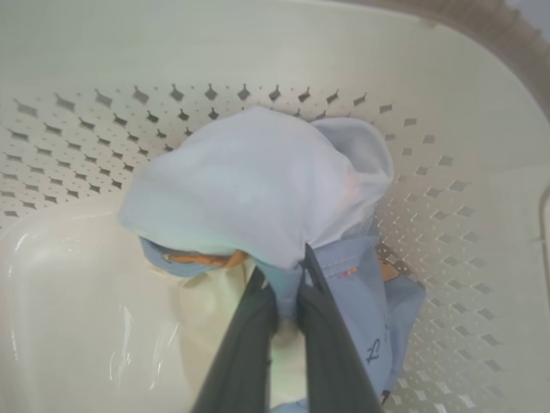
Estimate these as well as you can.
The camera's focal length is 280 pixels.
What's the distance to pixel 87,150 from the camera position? Roughly 13.0 cm.
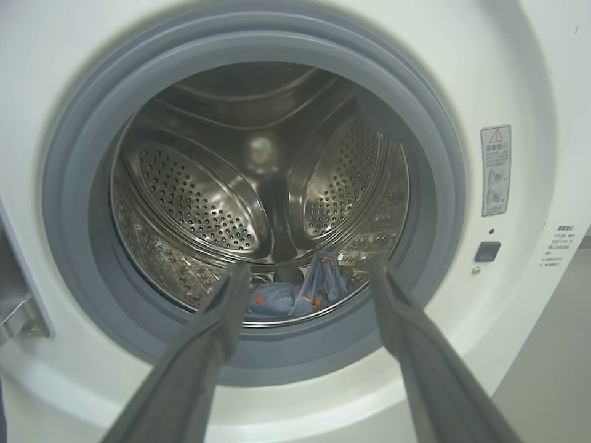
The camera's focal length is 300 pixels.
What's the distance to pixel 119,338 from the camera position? Roughly 26.9 cm.
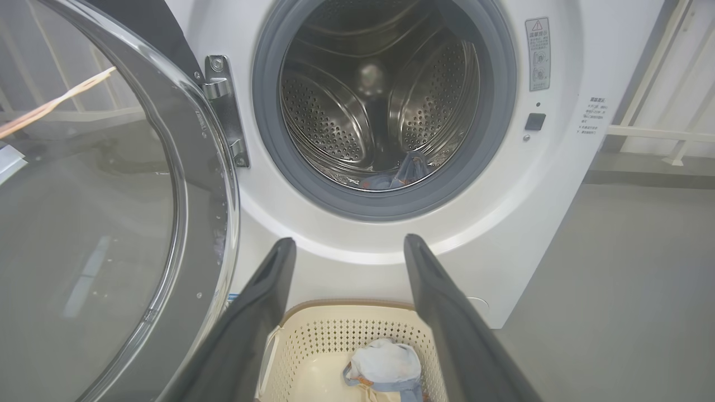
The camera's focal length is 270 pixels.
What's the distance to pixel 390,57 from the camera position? Roughly 63.5 cm.
